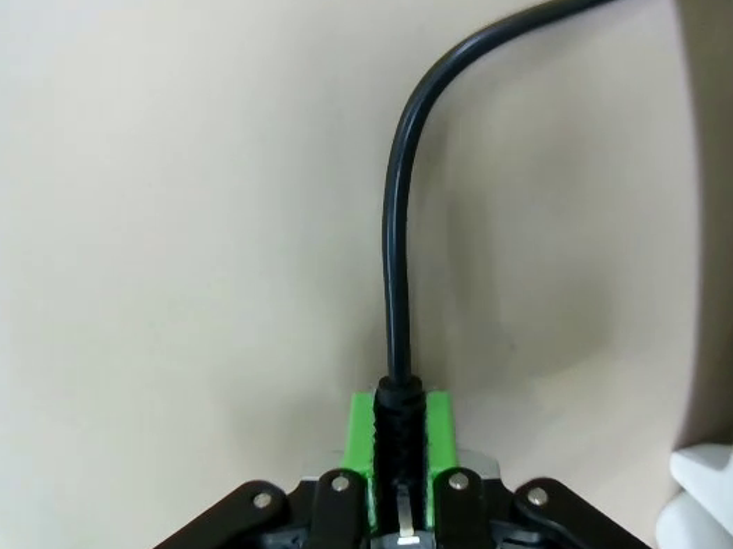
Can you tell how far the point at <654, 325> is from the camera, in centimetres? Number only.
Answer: 14.6
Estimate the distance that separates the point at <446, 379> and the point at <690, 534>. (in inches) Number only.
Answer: 4.8
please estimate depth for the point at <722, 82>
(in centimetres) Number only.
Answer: 12.0
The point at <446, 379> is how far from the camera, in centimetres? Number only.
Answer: 15.7
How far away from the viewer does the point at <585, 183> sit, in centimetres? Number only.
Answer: 13.5
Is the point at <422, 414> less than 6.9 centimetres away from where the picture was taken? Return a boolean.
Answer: false
